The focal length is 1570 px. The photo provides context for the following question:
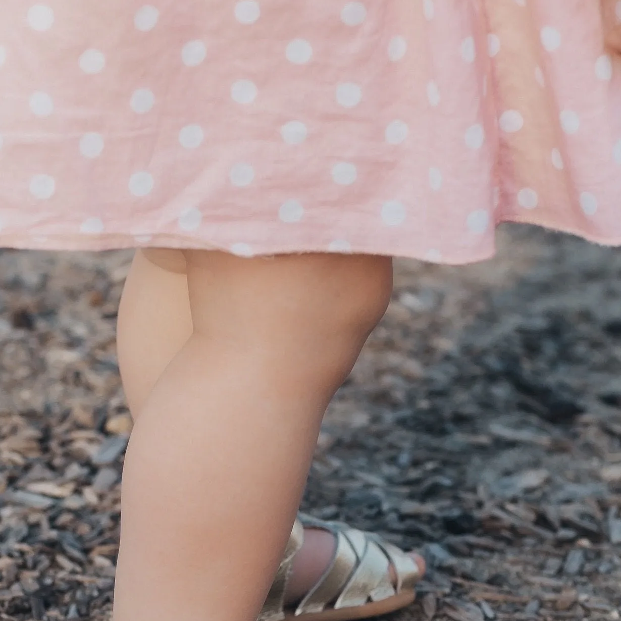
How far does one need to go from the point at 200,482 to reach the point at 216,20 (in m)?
0.35

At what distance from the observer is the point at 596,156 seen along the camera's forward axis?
1.20m

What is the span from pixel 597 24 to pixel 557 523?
875 mm

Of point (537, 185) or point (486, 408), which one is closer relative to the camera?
point (537, 185)

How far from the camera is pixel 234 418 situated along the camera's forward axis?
1207mm

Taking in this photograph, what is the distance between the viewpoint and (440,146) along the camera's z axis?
3.78ft

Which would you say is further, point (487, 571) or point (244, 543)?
point (487, 571)

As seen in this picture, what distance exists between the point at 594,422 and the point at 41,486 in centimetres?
77

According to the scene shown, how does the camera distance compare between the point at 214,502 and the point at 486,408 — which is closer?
the point at 214,502

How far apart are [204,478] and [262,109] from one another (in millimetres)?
289

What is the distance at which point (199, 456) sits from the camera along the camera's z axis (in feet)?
3.97

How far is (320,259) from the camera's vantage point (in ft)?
3.89

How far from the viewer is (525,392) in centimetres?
231

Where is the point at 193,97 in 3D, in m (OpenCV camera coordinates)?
(-0.08, -0.15, 1.13)

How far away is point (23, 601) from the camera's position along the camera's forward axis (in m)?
1.72

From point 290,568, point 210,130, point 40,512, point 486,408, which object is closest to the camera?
point 210,130

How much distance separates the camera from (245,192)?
113cm

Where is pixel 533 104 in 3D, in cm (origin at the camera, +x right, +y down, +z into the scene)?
(17, -16, 121)

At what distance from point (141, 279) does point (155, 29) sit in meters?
0.38

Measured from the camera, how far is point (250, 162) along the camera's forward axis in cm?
113

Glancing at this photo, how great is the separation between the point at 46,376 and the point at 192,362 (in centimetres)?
110

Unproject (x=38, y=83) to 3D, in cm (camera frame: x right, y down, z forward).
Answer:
(-19, -16, 112)

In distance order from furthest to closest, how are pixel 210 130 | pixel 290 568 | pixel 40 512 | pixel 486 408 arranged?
pixel 486 408 → pixel 40 512 → pixel 290 568 → pixel 210 130
